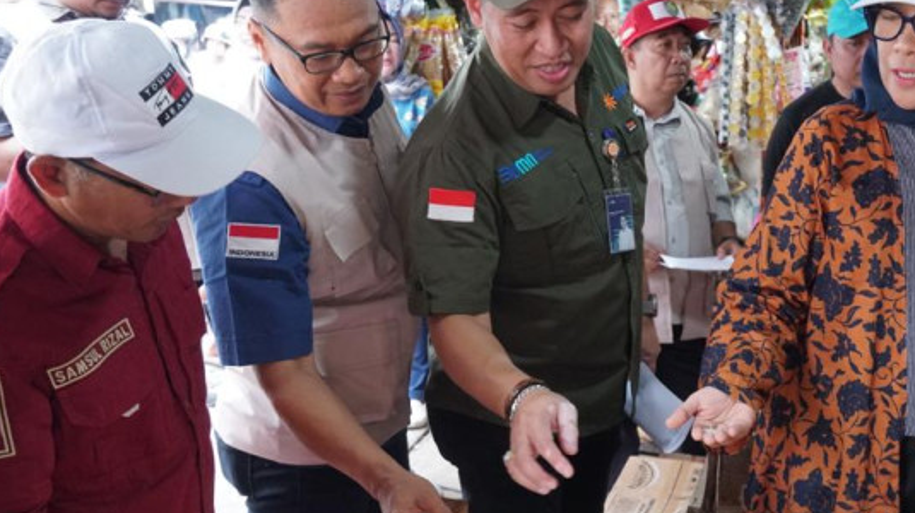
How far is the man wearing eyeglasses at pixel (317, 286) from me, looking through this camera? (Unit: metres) Relative to the camera, the man wearing eyeglasses at pixel (317, 286) sits at a depth of 2.123 metres.
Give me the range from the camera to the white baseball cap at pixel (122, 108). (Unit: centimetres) In camera coordinates, the white baseball cap at pixel (122, 108) has a depth of 169.2 centimetres.
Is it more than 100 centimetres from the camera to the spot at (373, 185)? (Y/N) Y
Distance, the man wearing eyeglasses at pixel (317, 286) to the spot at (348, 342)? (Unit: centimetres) Measured point to point, the man wearing eyeglasses at pixel (317, 286) and the spot at (348, 342) are 10.9 centimetres apart.
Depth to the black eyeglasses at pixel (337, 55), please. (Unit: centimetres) Looking through the camera, the black eyeglasses at pixel (337, 55) is about 204.0 centimetres away.
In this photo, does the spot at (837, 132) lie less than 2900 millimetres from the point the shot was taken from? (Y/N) Y
